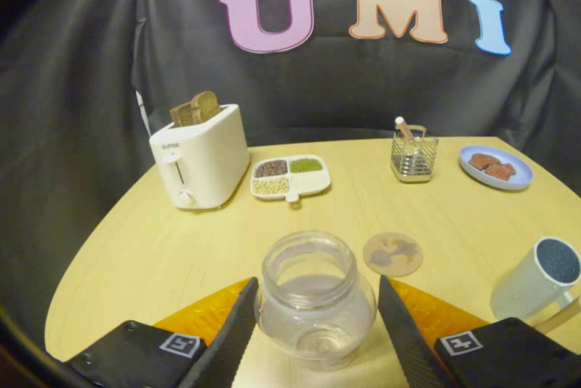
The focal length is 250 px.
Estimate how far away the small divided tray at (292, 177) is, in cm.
45.6
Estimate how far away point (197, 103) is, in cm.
35.1
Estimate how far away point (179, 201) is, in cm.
36.5
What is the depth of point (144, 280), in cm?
24.3
